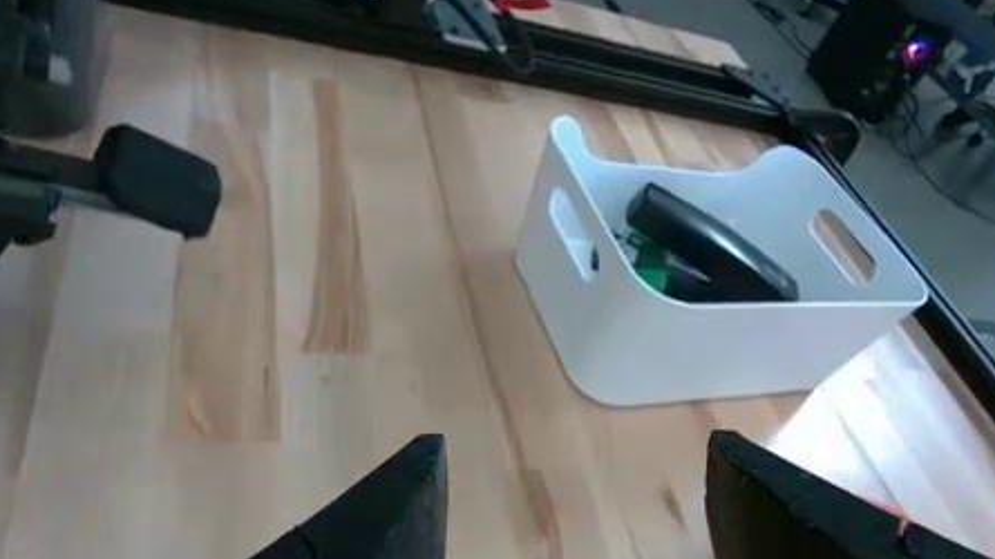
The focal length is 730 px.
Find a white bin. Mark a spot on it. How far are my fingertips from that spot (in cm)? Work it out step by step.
Where the fingertips would meet: at (594, 473), depth ≈ 10.9 cm
White bin: at (654, 349), depth ≈ 33.4 cm
Forward = object depth - fingertip depth = 33.4 - 10.9 = 22.5 cm
Right of the fingertips ≈ 4.9 cm
Down from the fingertips ≈ -1.8 cm
Distance = sqrt(forward^2 + right^2 + down^2) = sqrt(22.5^2 + 4.9^2 + (-1.8)^2) = 23.1 cm
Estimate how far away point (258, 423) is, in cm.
29.4
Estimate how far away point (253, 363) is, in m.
0.313
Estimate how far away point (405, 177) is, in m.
0.436
